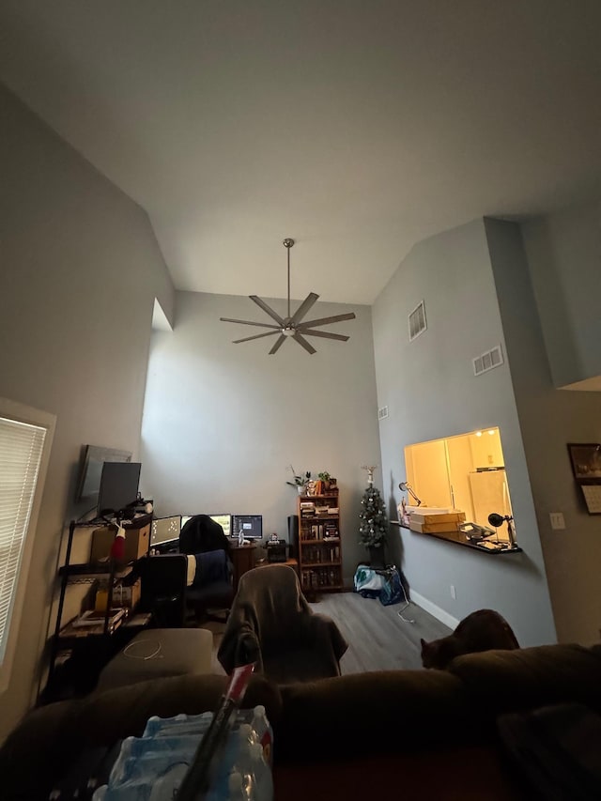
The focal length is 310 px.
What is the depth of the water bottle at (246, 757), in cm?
58.2
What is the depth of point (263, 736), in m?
0.686
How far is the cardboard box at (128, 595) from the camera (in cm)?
265.6
